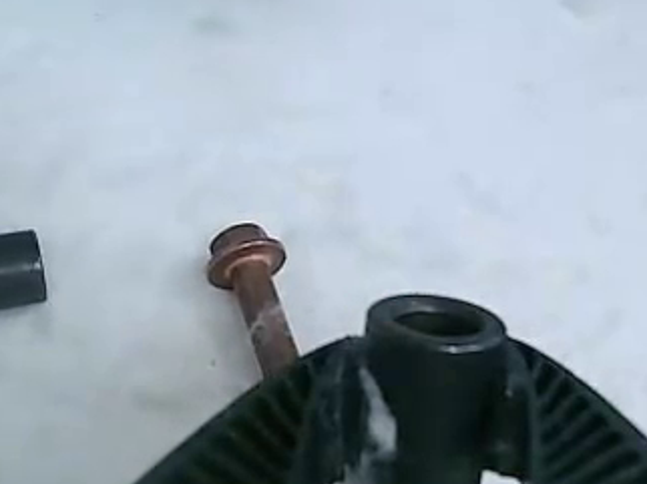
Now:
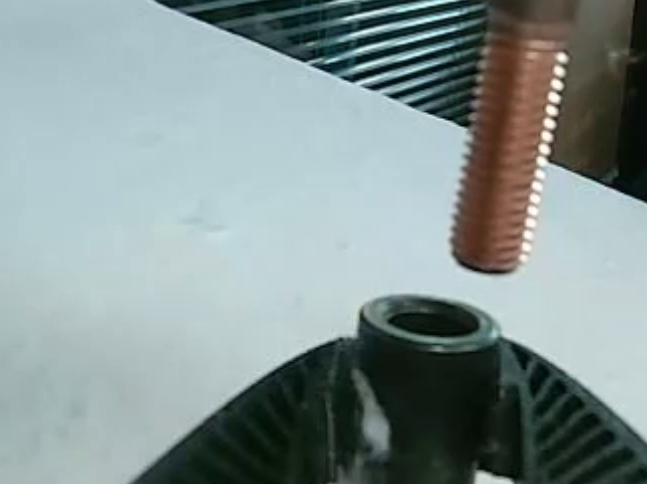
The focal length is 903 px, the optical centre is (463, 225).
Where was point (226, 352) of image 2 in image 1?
out of view
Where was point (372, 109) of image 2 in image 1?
out of view
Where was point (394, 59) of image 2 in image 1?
out of view
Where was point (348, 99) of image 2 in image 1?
out of view
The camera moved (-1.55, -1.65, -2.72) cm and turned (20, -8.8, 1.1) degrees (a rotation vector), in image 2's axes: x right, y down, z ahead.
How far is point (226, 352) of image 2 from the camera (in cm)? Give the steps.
In image 1: out of view, so can't triangulate
Depth by eye ≈ 35.0 cm
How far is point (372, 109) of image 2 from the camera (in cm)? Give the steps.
In image 1: out of view, so can't triangulate
Depth by eye ≈ 59.6 cm
